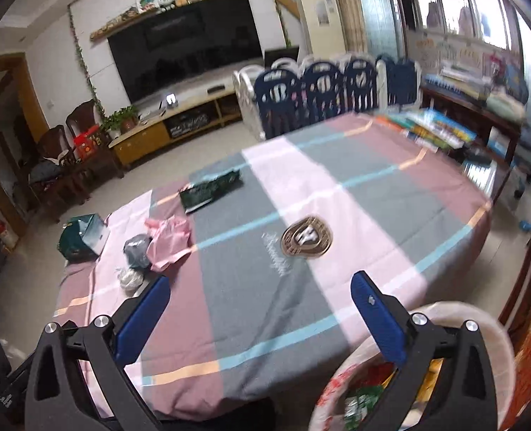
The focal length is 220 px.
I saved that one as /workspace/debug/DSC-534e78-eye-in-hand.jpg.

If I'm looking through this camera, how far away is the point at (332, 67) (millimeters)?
Approx. 1334 mm.
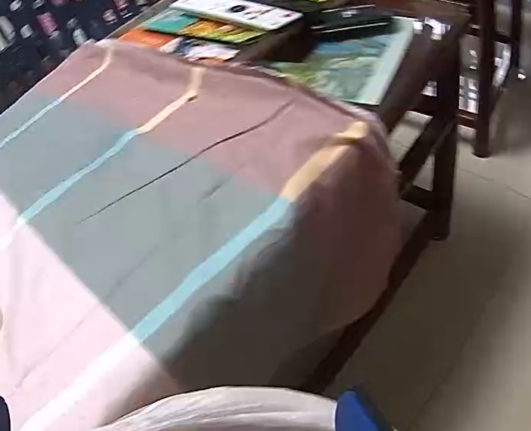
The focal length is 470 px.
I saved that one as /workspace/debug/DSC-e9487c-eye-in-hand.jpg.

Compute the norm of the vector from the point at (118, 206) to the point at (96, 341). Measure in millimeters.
Approx. 141 mm.
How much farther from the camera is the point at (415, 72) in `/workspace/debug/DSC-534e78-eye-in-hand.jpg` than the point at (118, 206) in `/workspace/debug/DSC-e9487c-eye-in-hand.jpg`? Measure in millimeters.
1074 mm.
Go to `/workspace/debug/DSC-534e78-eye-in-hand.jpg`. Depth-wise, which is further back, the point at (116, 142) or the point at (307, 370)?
The point at (116, 142).
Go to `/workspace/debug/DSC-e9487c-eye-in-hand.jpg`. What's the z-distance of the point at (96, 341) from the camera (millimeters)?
Approx. 314 mm.
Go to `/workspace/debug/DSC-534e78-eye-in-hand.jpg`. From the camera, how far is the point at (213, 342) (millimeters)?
Approx. 240 mm.
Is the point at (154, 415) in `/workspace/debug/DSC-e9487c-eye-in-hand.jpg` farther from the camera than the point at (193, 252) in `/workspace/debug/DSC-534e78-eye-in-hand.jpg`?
No.
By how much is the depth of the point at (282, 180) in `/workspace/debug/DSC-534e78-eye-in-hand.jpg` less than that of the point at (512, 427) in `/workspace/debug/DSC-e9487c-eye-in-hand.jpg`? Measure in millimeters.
149 mm.
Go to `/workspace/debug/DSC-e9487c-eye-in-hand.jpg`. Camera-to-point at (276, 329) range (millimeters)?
Approx. 366 mm.
